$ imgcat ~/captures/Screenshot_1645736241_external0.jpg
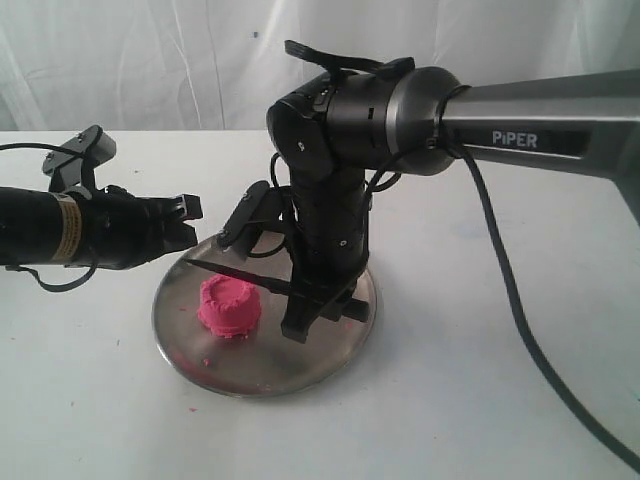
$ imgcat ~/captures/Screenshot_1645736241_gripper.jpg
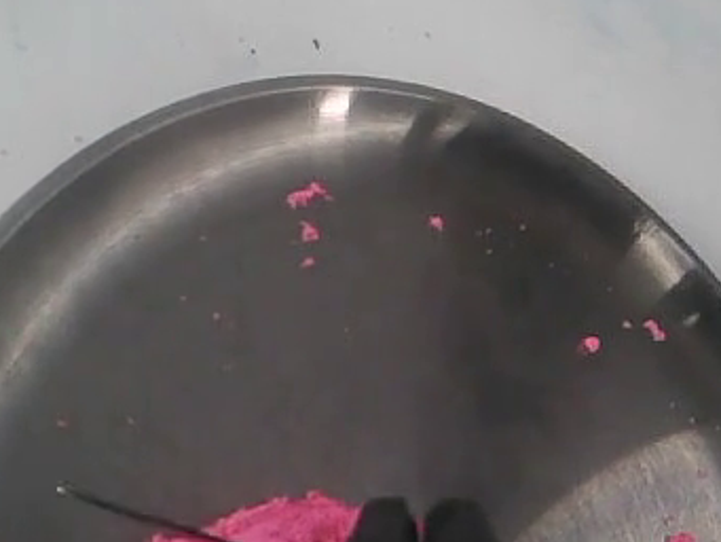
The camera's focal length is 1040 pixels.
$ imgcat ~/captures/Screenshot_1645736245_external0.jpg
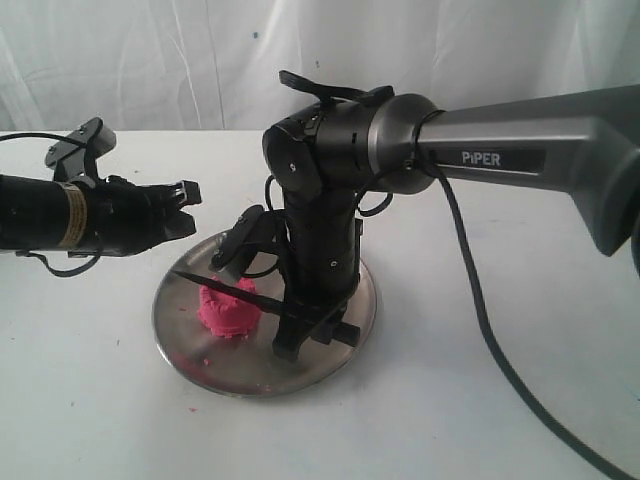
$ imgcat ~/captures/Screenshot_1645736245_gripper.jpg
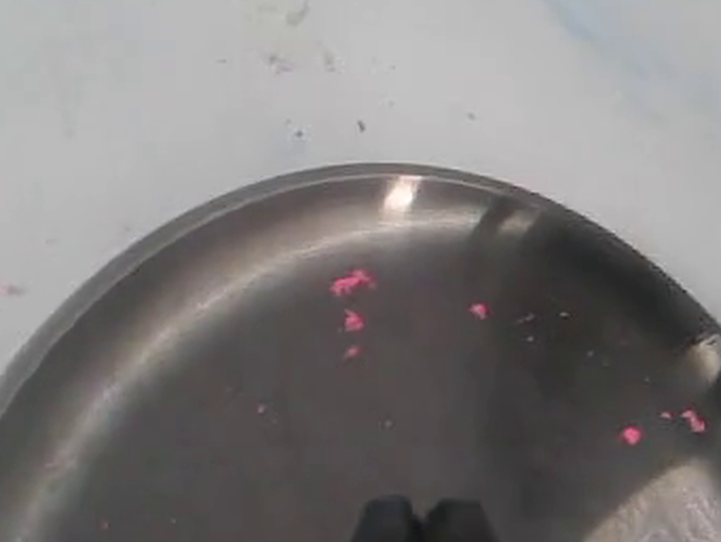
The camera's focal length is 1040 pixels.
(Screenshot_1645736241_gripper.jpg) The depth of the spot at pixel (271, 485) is 230 millimetres.
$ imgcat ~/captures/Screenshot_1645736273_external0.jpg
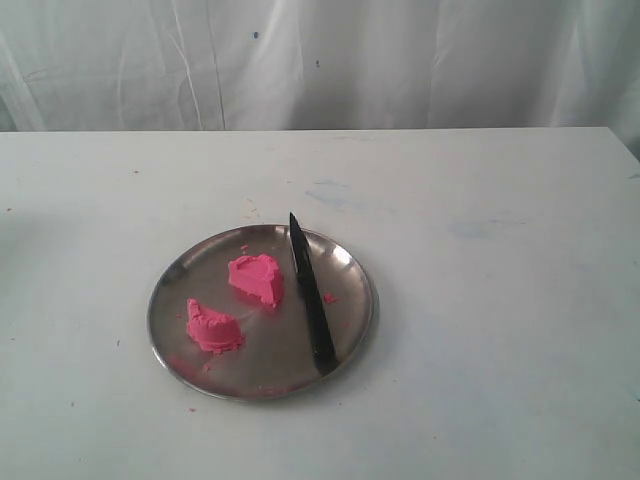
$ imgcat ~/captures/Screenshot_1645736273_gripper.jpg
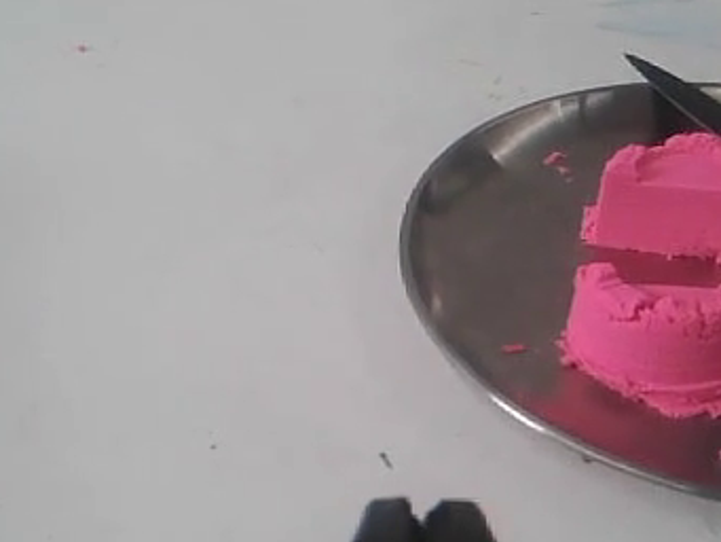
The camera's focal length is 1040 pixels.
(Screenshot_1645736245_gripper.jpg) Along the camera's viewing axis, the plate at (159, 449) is 216 millimetres out.
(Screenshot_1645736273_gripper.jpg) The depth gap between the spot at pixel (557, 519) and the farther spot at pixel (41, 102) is 229 millimetres.
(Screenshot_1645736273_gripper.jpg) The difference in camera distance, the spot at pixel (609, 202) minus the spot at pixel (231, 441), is 62 millimetres.
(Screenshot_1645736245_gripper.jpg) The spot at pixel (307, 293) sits 246 millimetres from the camera.
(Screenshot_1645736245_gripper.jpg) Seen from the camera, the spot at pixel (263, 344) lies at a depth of 237 millimetres.
